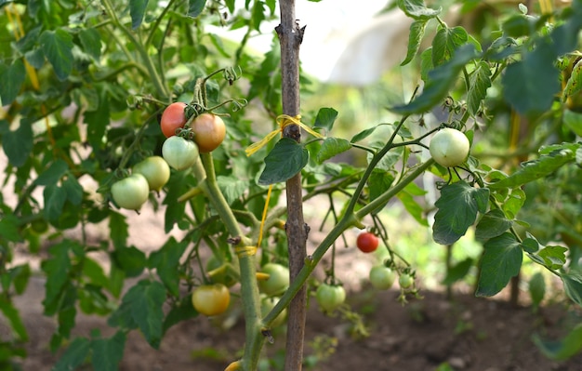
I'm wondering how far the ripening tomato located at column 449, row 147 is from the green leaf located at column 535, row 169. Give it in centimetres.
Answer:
Close to 10.0 centimetres.
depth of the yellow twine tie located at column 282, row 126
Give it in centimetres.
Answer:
About 132.2 centimetres from the camera.
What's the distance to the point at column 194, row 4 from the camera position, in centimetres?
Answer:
About 121.5 centimetres.
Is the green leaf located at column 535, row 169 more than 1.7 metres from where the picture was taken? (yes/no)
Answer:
No
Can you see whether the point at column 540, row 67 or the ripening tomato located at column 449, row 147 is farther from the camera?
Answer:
The ripening tomato located at column 449, row 147.
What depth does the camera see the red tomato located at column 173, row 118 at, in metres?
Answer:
Around 1.268 metres.
